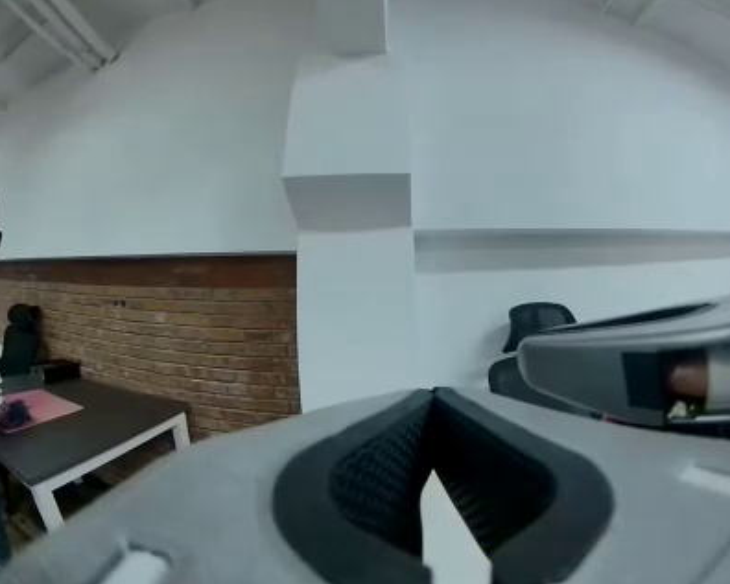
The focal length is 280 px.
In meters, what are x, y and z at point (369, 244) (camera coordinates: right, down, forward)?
(0.013, -0.163, 0.947)

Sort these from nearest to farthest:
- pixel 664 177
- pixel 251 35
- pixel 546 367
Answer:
pixel 546 367
pixel 664 177
pixel 251 35

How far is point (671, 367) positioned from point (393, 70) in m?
1.09

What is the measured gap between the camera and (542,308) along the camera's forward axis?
0.94 m

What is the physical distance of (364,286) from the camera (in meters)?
0.95

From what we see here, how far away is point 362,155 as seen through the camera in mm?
799

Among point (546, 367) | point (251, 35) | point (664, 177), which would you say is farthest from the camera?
point (251, 35)

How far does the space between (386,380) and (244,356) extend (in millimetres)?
650

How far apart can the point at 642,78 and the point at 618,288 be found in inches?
50.91

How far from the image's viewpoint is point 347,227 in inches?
37.60

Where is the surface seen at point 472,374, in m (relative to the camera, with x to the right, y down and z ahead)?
(0.426, 0.351, 1.066)

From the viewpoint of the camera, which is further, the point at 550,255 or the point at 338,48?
the point at 550,255

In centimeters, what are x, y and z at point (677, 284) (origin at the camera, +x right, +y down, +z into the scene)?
(162.1, 2.0, 89.6)

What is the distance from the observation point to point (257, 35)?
1106 millimetres

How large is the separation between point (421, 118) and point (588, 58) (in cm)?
108.3

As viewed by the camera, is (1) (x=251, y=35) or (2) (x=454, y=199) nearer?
(2) (x=454, y=199)

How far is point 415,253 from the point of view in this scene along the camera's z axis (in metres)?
1.10

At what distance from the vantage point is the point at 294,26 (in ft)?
3.54

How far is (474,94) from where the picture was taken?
91.7 centimetres

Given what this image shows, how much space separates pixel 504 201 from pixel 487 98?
1.570 feet

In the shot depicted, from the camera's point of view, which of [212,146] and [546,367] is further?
[212,146]

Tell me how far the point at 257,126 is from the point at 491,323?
1.30 meters

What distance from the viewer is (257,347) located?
1.20 metres
